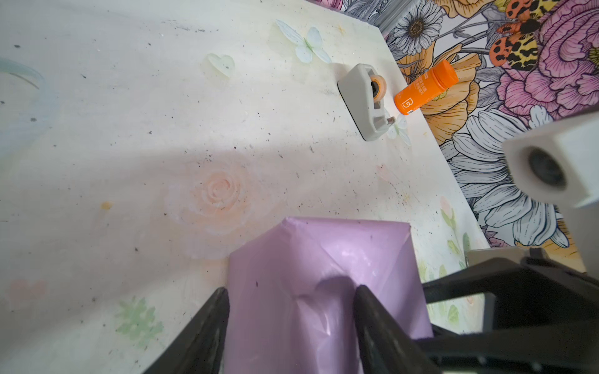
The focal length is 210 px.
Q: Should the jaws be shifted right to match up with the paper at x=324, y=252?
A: yes
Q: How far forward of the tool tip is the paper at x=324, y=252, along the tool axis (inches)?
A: 0.5 inches ahead.
